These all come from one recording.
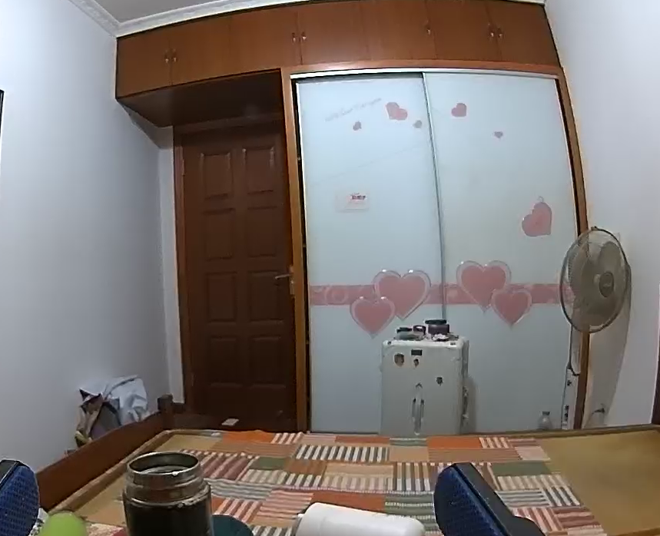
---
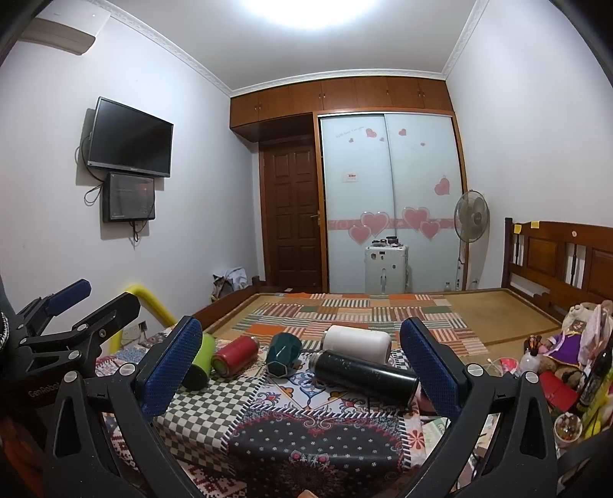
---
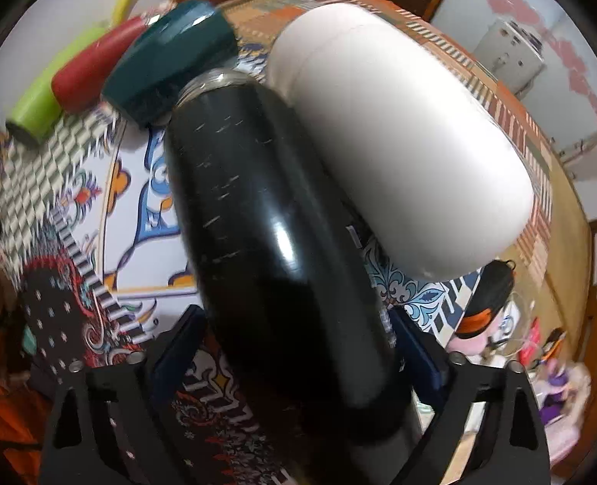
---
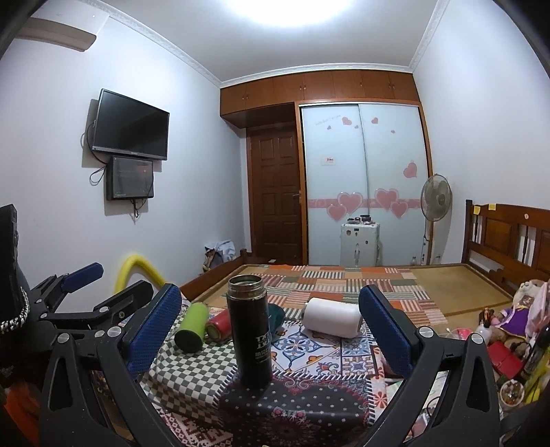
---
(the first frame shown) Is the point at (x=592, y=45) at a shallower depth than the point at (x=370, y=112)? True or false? true
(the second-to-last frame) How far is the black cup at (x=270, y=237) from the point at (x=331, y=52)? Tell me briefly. Around 0.08 metres.
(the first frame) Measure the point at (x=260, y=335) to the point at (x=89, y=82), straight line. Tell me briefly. About 1.87 metres apart.
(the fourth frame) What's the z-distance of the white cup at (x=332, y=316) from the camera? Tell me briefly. 0.43 metres from the camera.
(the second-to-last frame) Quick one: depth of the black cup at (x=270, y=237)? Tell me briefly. Approximately 0.06 metres.
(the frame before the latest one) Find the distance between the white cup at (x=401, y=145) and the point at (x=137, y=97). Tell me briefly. Close to 0.14 metres.
